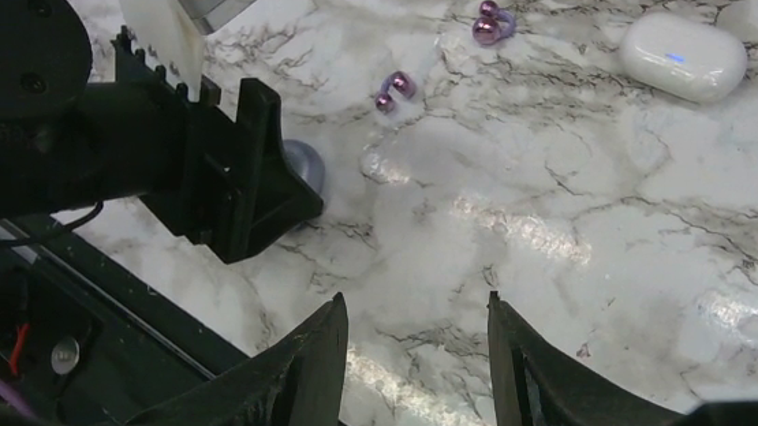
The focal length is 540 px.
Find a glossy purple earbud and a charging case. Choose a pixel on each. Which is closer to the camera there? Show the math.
Glossy purple earbud: pixel (486, 30), depth ~ 34.2 cm
Charging case: pixel (687, 58), depth ~ 28.3 cm
Comparison: 28.3 < 34.2
Answer: charging case
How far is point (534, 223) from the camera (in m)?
0.318
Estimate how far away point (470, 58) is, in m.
0.356
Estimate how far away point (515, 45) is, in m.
0.346
